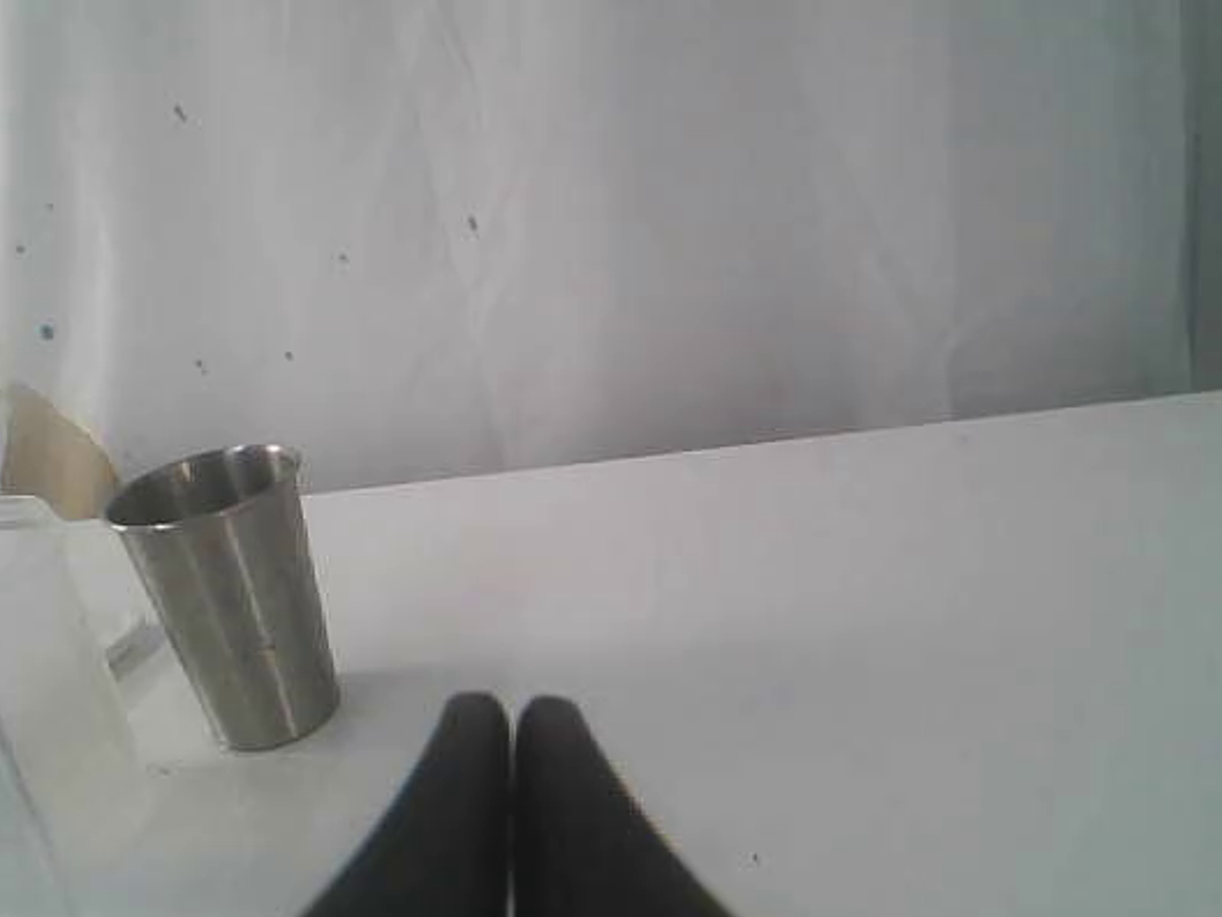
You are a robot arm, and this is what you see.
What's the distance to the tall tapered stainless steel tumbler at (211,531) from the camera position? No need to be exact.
46 centimetres
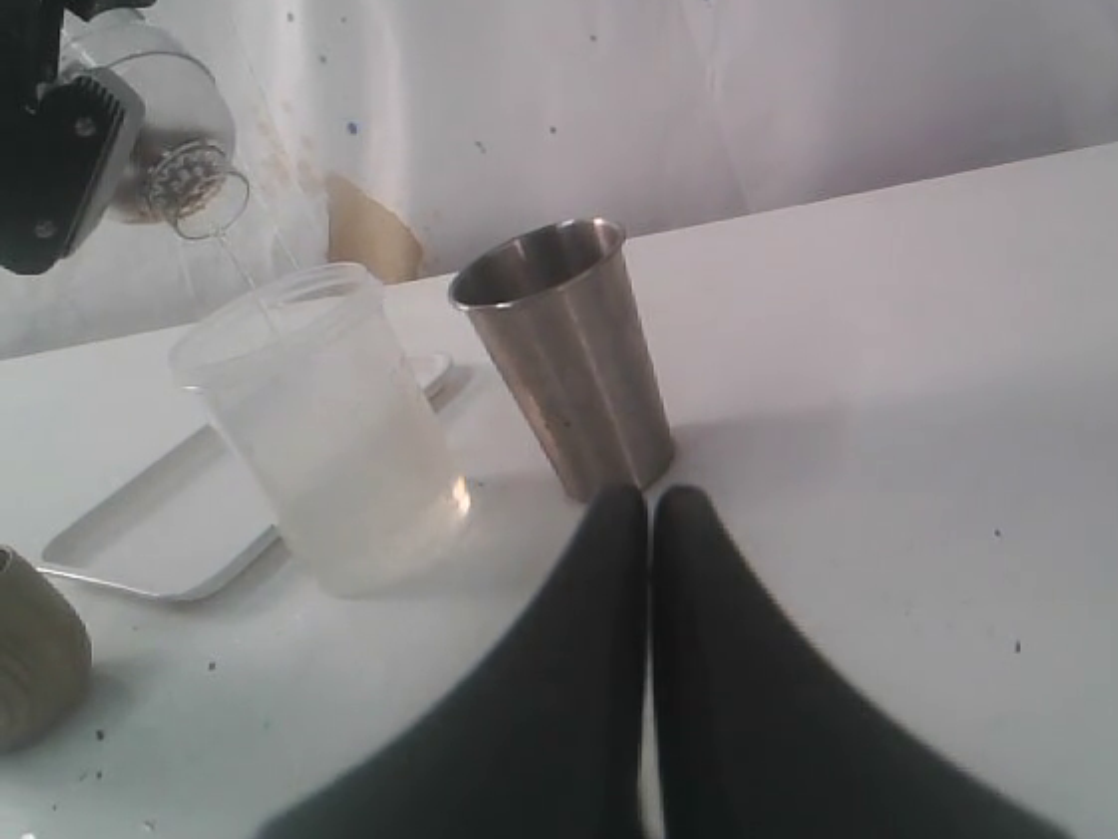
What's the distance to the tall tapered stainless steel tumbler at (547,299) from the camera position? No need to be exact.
42 centimetres
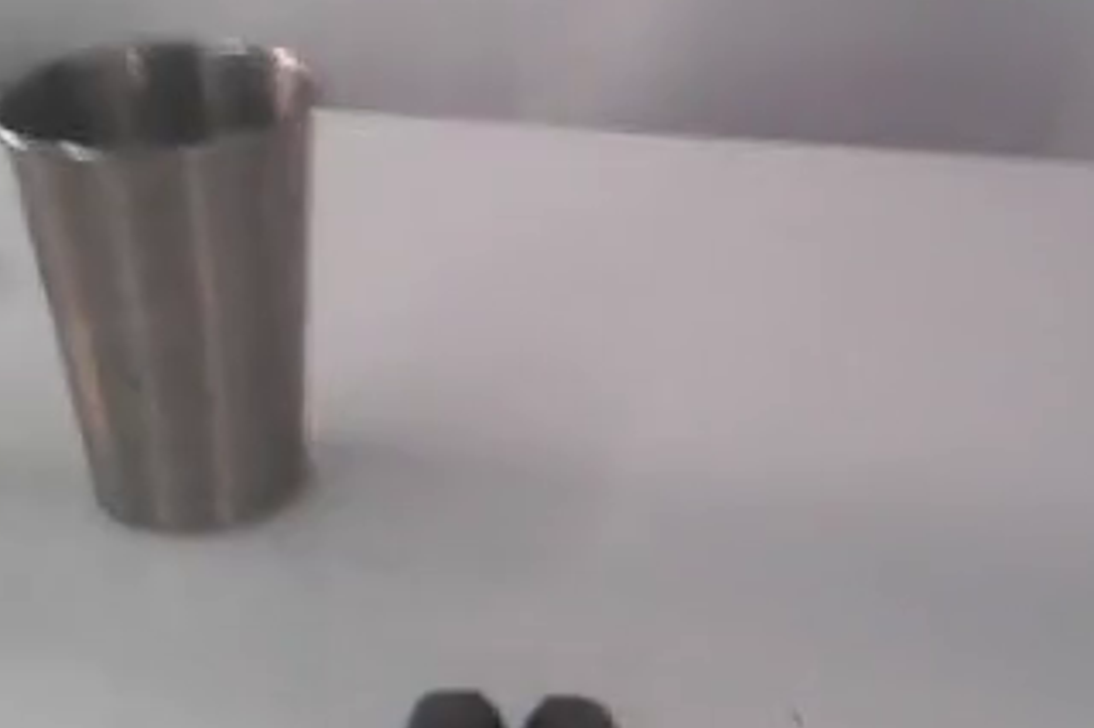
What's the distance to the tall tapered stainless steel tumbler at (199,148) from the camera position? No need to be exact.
39 centimetres
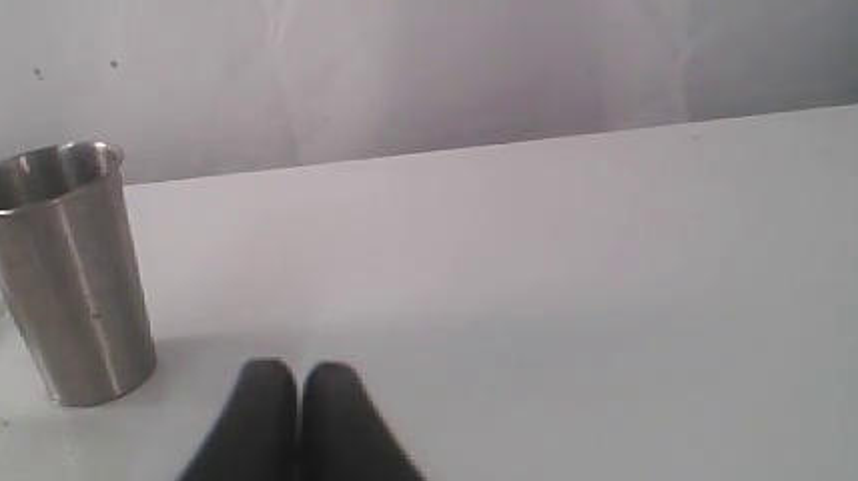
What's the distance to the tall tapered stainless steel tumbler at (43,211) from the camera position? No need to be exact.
46 centimetres
